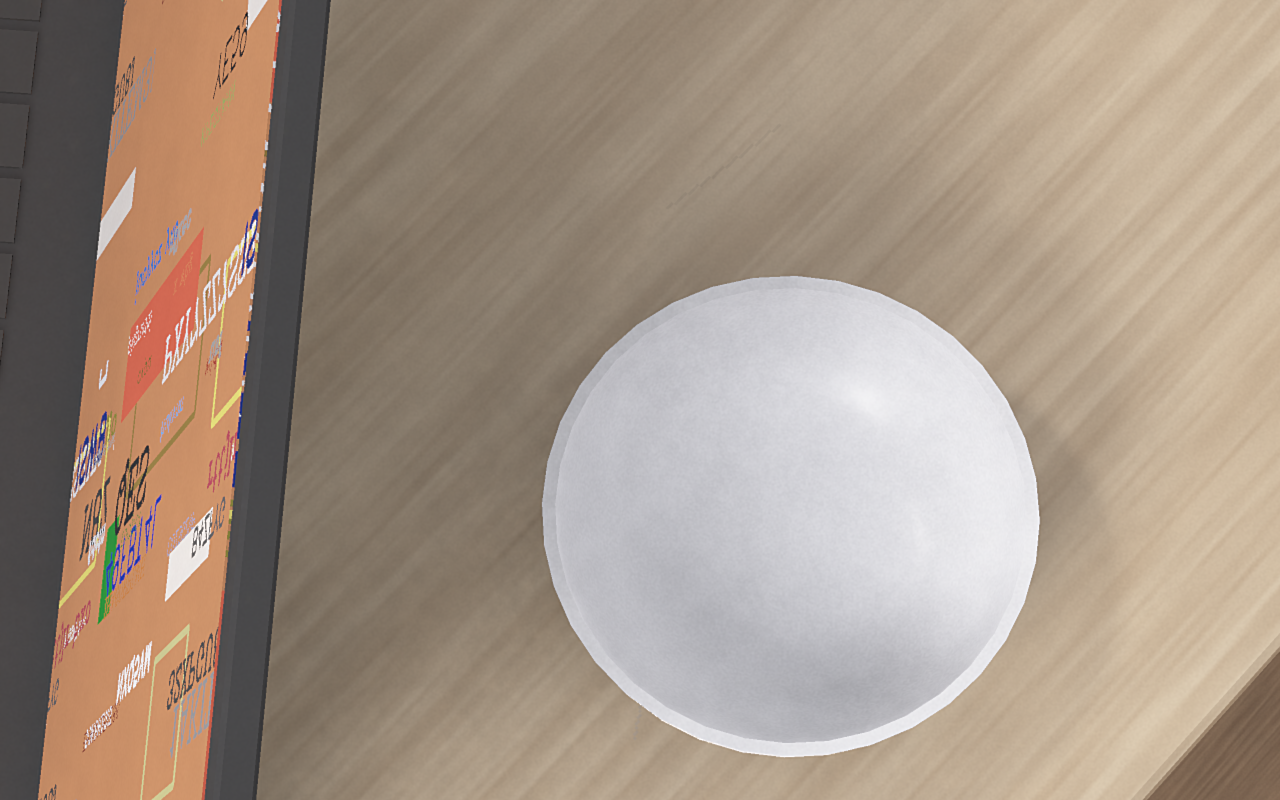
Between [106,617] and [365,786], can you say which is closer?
[106,617]

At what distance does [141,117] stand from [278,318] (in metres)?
0.18

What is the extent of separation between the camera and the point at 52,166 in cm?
101.1

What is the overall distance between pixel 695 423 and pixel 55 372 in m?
0.15

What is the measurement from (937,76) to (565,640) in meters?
0.17

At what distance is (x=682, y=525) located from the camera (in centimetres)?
99.8

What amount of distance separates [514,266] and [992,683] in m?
0.15

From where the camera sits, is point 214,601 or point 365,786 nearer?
point 214,601

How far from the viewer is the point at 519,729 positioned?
987 millimetres

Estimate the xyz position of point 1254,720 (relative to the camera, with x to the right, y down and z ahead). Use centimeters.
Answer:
(24.7, 12.9, 169.3)

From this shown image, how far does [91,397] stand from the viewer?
97.1cm

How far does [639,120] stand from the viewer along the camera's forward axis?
1031 mm

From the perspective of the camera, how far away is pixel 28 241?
1005mm

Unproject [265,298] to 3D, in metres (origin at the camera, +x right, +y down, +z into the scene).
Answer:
(-0.070, -0.019, 0.793)

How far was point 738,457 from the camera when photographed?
3.290 ft

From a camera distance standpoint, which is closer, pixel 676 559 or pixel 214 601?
pixel 214 601

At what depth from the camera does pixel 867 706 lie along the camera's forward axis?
97.5cm
